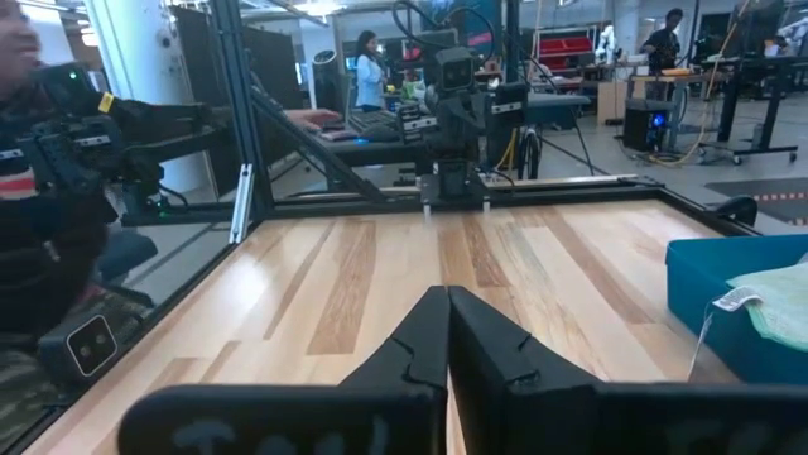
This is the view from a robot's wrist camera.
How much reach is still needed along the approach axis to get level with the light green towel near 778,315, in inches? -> 5in
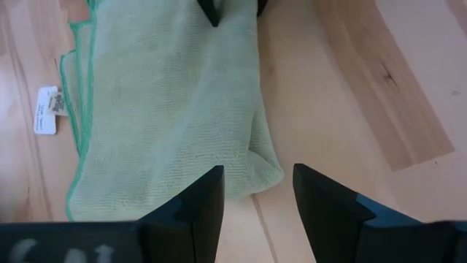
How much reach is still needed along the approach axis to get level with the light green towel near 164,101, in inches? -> 4in
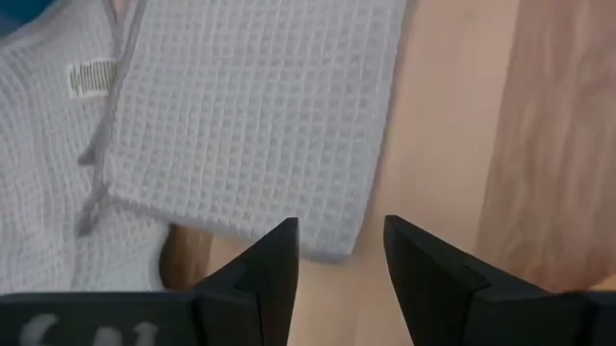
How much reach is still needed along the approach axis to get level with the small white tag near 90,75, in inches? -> 5in
